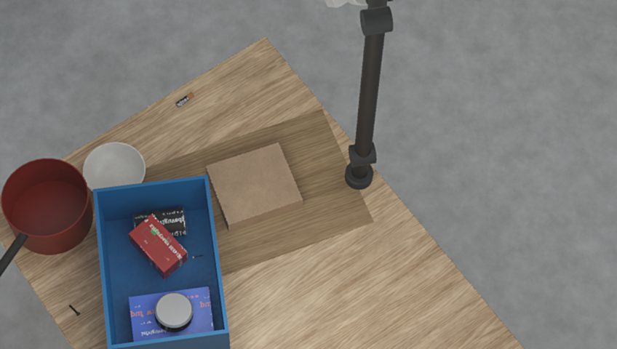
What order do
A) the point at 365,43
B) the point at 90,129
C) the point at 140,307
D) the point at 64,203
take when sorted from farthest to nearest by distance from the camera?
the point at 90,129 → the point at 64,203 → the point at 140,307 → the point at 365,43

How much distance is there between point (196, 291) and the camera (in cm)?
285.0

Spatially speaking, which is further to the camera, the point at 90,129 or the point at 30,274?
the point at 90,129

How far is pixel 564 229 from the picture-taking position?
3735 mm

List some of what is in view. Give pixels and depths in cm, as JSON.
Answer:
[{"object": "can", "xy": [174, 312], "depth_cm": 279.0}, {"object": "box", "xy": [254, 187], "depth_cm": 301.3}]

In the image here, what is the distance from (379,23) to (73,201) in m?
0.944

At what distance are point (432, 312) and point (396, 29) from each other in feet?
4.345

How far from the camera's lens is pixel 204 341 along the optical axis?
2.752 meters

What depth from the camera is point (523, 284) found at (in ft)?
11.989

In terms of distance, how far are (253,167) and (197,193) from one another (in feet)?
0.545

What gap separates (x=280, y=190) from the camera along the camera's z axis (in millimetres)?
3013

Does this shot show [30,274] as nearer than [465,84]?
Yes

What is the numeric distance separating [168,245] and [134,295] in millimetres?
178

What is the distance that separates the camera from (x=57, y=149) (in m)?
3.789

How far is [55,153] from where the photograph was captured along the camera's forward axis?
12.409 ft

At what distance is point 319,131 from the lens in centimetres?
313.7

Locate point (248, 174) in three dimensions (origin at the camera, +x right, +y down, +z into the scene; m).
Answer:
(-0.143, -0.001, 3.028)

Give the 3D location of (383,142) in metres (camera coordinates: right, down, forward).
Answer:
(0.228, -0.096, 3.838)
